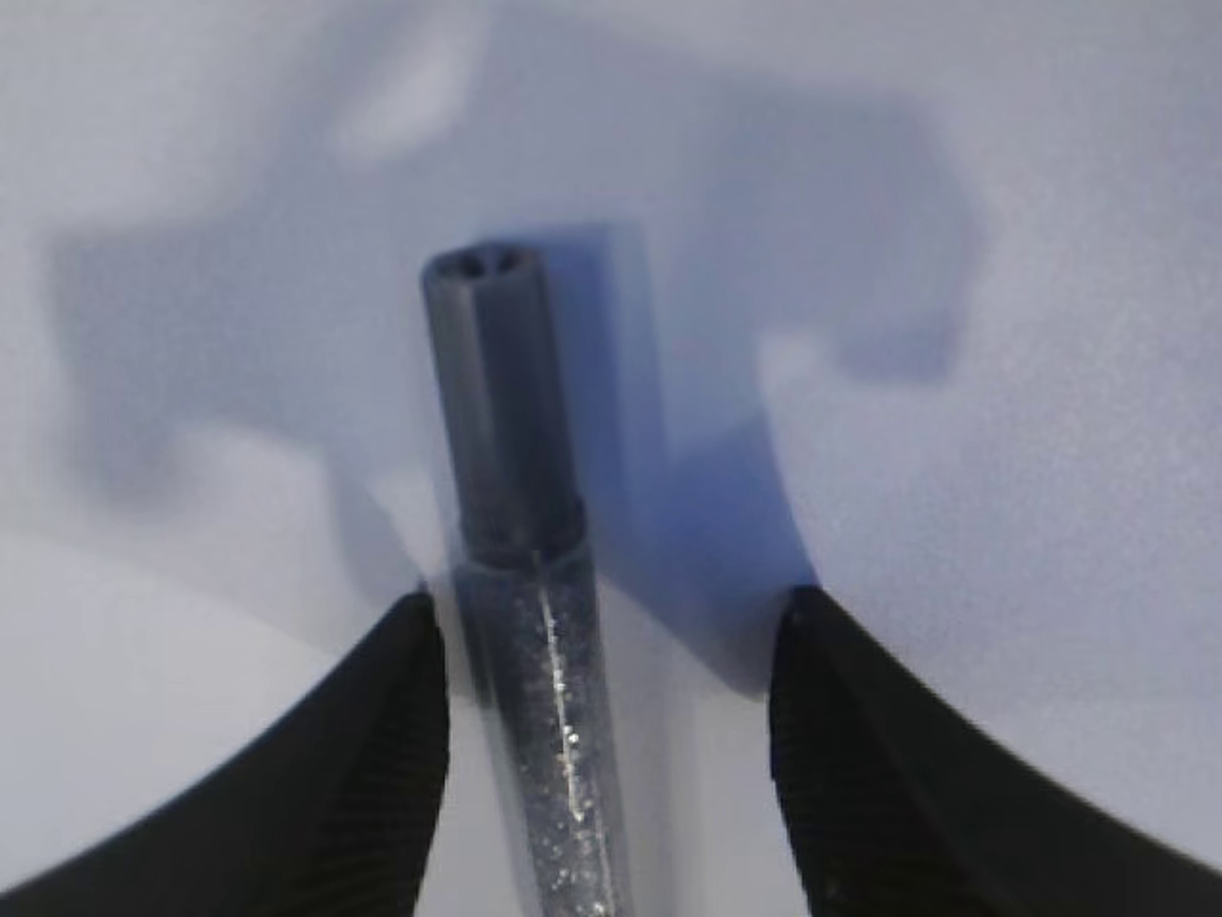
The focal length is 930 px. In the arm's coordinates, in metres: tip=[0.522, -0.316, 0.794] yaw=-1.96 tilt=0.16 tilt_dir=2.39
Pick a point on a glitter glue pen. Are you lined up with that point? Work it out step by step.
Glitter glue pen: pixel (526, 652)
Going straight down, the gripper lands at: (606, 618)
Gap right in the image ≈ -0.009 m
Gap up in the image ≈ 0.006 m (measured parallel to the ground, though from here the point appears below the landing spot)
Image right, in the arm's axes = (cos(yaw), sin(yaw)) = (cos(-1.96), sin(-1.96)) = (-0.379, -0.925)
Image up, in the arm's axes = (-sin(yaw), cos(yaw)) = (0.925, -0.379)
Move = gap right × image right + gap up × image up = -0.009 × (-0.379, -0.925) + 0.006 × (0.925, -0.379) = (0.009, 0.006) m
New position = tip + move = (0.522, -0.316) + (0.009, 0.006) = (0.531, -0.310) m
Distance to move = √(0.009² + 0.006²) = 0.011 m
Lined up (within 0.02 m)? 0.011 < 0.02, so yes
